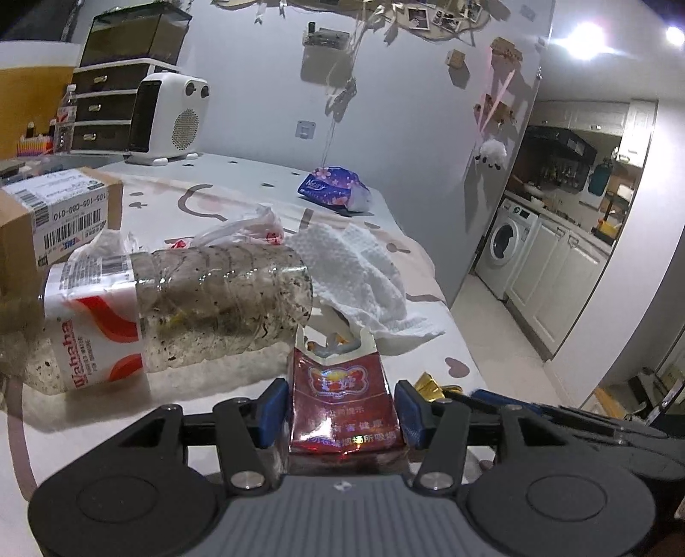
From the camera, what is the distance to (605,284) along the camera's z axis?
55.30 inches

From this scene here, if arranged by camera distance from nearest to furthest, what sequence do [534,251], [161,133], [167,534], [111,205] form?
[167,534], [111,205], [161,133], [534,251]

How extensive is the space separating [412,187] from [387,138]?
0.181 meters

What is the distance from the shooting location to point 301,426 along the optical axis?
12.2cm

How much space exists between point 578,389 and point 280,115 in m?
2.008

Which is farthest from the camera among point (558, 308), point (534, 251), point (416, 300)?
point (534, 251)

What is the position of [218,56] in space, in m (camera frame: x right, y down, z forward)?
(-0.396, -0.821, 0.720)

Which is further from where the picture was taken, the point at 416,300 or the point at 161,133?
the point at 161,133

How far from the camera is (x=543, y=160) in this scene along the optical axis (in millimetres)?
2631

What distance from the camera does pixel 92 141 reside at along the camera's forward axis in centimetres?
63.0

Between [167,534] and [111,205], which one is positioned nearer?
[167,534]

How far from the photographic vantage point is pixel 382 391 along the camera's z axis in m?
0.138

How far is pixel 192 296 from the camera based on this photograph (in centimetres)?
15.0

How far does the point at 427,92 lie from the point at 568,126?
215.0 centimetres

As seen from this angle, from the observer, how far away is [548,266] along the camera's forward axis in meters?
2.007

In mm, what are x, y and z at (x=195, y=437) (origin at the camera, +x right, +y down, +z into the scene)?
(-46, 39, 88)

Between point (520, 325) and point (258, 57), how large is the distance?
245.3cm

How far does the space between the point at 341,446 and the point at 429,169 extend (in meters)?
0.998

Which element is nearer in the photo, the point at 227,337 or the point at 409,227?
the point at 227,337

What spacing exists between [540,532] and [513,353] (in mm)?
2179

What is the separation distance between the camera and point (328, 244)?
23.9cm

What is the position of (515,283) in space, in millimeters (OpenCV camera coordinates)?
(1467, -251, 2417)

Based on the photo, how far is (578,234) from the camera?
169.5 centimetres
